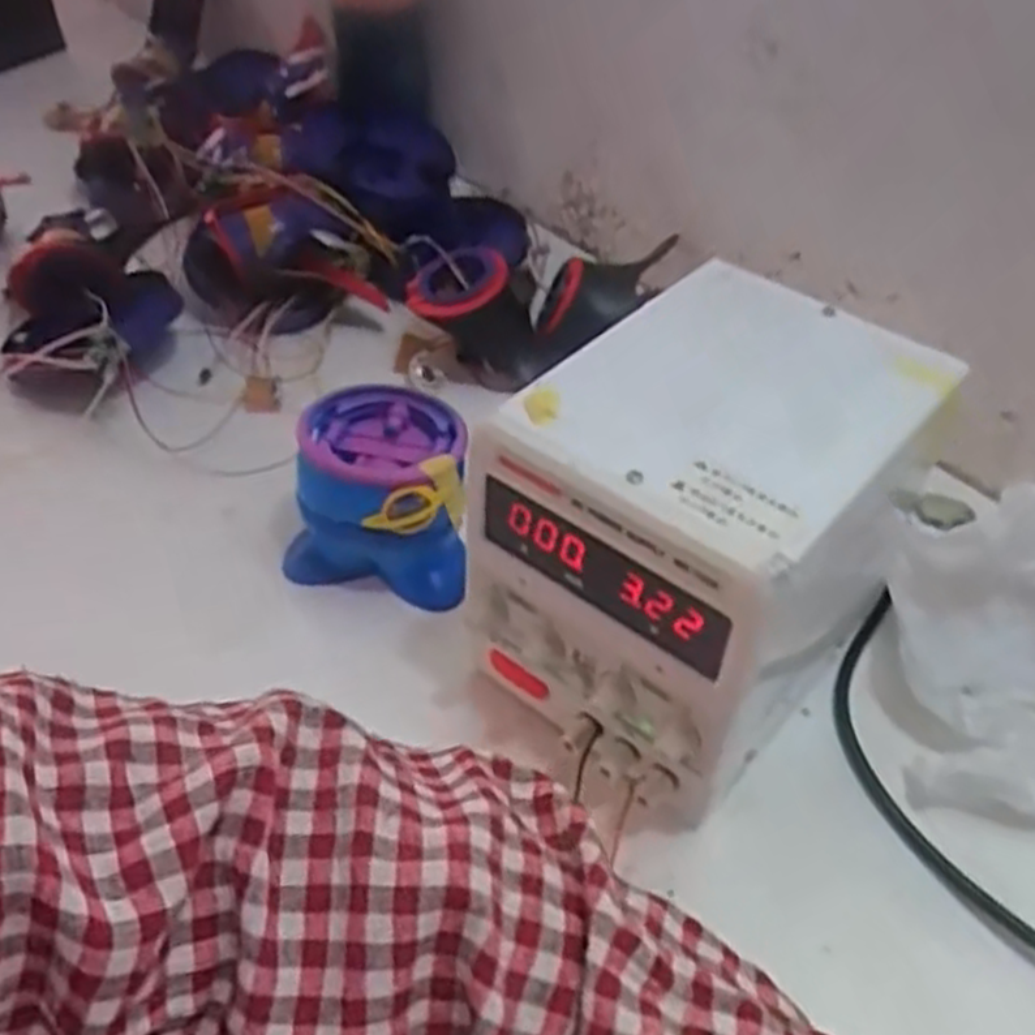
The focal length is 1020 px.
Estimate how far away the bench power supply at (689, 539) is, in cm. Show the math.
Endpoints: (951, 355), (616, 781)
Real size ≈ 23.6 cm
Size in pixels = √((951 − 616)² + (781 − 355)²) = 542 px
Depth = focal length × real size / size in pixels = 1020 × 23.6 / 542 = 44.4 cm
